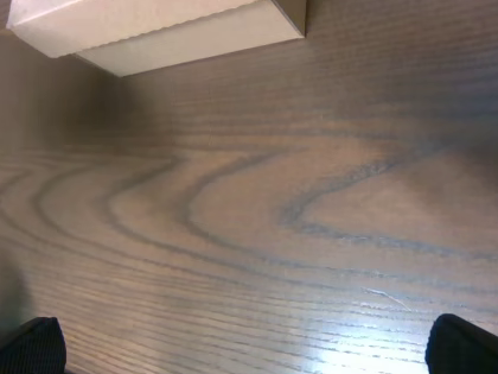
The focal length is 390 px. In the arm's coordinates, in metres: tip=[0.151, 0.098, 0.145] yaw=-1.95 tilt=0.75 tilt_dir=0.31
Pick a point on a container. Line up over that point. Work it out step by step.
Container: pixel (153, 23)
Going straight down, the gripper lands at: (379, 293)
Gap right in the image ≈ -0.123 m
Gap up in the image ≈ 0.173 m
Image right, in the arm's axes = (cos(yaw), sin(yaw)) = (cos(-1.95), sin(-1.95)) = (-0.370, -0.929)
Image up, in the arm's axes = (-sin(yaw), cos(yaw)) = (0.929, -0.370)
Move = gap right × image right + gap up × image up = -0.123 × (-0.370, -0.929) + 0.173 × (0.929, -0.370) = (0.206, 0.050) m
New position = tip + move = (0.151, 0.098) + (0.206, 0.050) = (0.357, 0.148) m
Distance to move = √(0.206² + 0.050²) = 0.212 m
Lined up before moving (within 0.02 m)? 0.212 ≥ 0.02, so no
